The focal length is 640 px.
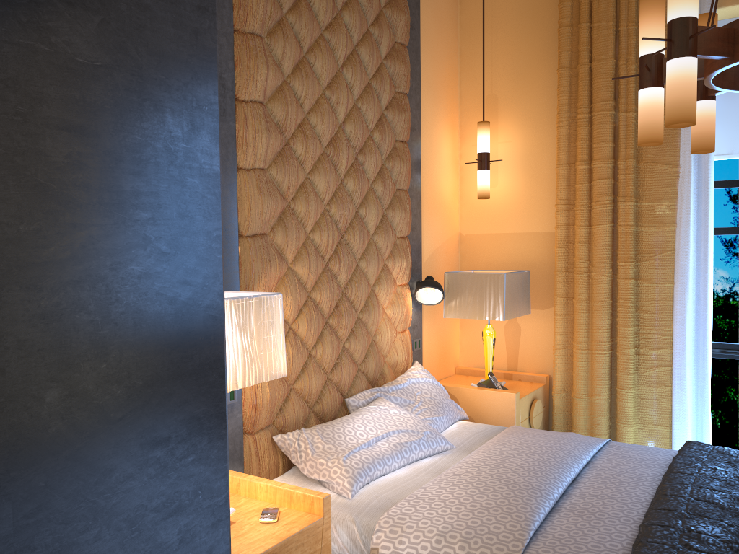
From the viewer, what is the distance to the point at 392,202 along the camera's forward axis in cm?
385

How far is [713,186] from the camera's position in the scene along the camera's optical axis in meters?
3.85

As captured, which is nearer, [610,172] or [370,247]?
[370,247]

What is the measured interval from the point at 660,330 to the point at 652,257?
18.0 inches

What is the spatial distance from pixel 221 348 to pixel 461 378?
373 cm

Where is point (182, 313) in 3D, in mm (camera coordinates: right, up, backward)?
(-296, -36, -1014)

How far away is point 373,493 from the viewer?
9.04 ft

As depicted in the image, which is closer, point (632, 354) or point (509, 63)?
point (632, 354)

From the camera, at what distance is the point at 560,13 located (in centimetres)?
415

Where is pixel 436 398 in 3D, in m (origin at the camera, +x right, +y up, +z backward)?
(0.39, -0.63, -3.72)

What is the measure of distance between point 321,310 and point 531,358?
1954 millimetres

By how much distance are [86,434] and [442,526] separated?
5.79 ft

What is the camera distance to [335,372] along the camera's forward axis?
3376mm

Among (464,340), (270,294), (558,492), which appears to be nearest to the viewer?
(270,294)

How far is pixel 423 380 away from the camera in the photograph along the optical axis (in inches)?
150

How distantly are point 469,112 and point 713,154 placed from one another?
5.49 feet

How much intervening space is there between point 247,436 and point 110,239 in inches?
82.6

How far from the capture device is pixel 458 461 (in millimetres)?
3157

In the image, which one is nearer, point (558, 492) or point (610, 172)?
point (558, 492)

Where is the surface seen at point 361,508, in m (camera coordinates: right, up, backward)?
(-0.03, -0.89, -2.59)

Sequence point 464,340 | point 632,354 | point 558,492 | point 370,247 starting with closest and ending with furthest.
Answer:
point 558,492
point 370,247
point 632,354
point 464,340

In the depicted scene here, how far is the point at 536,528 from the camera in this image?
7.66 feet

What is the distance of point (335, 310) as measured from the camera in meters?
3.37
